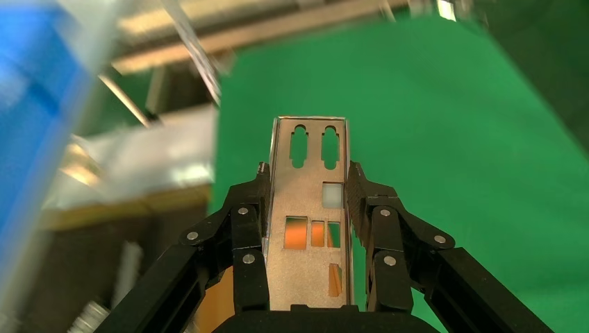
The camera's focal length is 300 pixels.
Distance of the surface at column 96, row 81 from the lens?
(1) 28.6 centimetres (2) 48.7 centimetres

(1)

